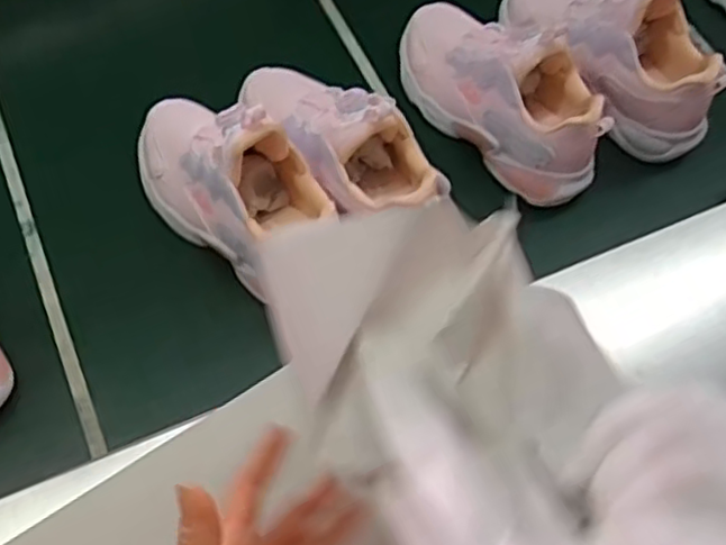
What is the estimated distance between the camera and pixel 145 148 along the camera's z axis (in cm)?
59.4

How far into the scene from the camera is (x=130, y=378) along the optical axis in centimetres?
53.1

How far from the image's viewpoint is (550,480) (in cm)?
23.7

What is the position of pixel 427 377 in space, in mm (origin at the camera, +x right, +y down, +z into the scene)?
(23, 39, 272)

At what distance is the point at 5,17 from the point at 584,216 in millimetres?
556

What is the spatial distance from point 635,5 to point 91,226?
463 mm

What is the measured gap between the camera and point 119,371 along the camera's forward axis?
21.01 inches

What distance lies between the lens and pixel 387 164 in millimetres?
577

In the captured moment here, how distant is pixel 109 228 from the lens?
597 millimetres

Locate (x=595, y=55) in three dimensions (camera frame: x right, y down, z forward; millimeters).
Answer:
(193, -179, 639)

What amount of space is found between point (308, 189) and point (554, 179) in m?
0.20

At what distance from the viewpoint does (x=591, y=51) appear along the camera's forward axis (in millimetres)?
641

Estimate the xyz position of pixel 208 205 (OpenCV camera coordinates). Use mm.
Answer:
(-113, -48, 544)

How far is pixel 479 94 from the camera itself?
61.6cm

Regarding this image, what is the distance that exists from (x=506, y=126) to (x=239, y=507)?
379 mm

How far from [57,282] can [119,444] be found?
14.1 cm

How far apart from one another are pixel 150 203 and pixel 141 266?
0.06 m

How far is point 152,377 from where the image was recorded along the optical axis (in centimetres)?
53.1
